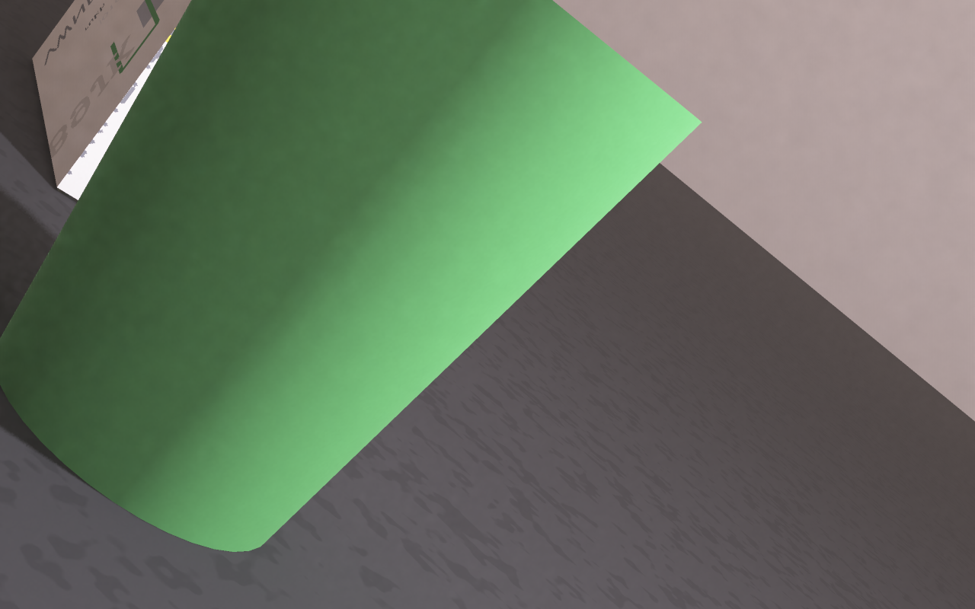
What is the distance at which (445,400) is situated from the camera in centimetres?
43.6

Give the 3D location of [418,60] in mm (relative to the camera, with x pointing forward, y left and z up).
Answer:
(222, 9, 34)

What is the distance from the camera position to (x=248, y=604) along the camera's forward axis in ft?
0.815

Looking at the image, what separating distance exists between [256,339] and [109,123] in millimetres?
135

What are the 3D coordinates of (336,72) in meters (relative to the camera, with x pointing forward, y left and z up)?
(0.225, 0.021, 0.032)

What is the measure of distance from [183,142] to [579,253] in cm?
69.7

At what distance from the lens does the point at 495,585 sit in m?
0.335

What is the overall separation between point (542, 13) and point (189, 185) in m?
0.058

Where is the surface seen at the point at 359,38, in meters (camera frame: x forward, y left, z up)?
(0.223, 0.018, 0.037)

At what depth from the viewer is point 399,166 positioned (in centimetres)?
22.7

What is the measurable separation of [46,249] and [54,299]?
0.249ft

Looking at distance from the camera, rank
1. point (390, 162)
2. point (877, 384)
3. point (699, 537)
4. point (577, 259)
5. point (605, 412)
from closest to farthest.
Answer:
point (390, 162), point (699, 537), point (605, 412), point (577, 259), point (877, 384)

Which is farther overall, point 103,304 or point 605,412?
point 605,412

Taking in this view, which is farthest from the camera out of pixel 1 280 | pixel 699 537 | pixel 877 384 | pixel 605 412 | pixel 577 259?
pixel 877 384

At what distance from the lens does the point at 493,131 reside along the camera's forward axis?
0.227 metres

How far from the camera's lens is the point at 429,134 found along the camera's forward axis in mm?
226

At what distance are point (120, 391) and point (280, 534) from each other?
2.01 inches

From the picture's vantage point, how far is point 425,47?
22.2 cm

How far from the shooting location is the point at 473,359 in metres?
0.502

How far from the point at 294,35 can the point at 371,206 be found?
0.026 m

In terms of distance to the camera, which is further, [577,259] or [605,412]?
[577,259]

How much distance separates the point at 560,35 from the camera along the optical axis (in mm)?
221

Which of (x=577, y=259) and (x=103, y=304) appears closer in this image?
(x=103, y=304)
